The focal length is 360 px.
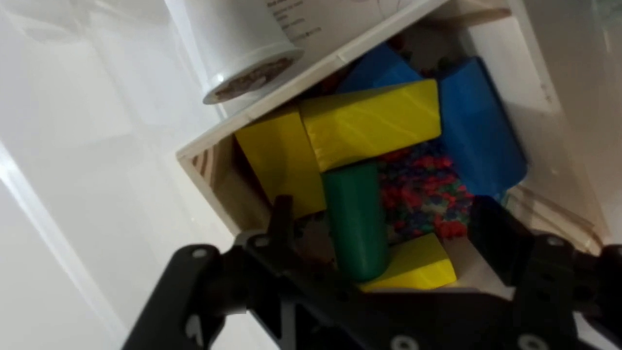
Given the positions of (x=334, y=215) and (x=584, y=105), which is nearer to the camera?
(x=334, y=215)

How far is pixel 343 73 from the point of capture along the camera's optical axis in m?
0.170

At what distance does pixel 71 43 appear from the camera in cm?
17.8

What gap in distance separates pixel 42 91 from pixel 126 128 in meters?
0.044

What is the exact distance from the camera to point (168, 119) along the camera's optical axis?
19.1 centimetres

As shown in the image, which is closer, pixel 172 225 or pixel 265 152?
pixel 265 152

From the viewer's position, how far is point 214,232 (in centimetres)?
21.2

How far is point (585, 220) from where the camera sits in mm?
151

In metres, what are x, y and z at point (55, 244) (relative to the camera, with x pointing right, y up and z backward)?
(-0.151, -0.040, -0.209)

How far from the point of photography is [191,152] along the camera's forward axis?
132mm

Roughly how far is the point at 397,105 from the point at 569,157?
0.070m

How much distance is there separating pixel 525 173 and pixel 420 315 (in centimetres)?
11.5

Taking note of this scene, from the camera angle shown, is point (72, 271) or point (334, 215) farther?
point (72, 271)

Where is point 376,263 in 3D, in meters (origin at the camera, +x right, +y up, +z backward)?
(0.033, -0.045, -0.184)

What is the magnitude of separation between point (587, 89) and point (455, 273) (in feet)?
0.423

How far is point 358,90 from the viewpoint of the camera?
163mm

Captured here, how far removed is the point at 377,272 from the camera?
0.186 m
